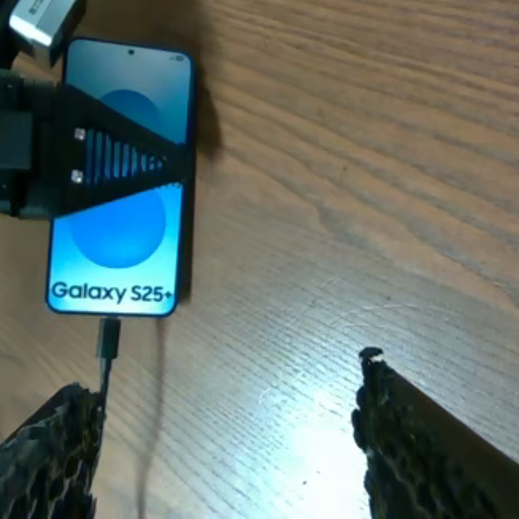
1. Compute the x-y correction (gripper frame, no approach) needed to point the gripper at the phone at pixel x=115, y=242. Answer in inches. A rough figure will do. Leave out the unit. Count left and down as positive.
[+2, +2]
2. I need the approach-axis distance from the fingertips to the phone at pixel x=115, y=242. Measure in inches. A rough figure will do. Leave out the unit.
8
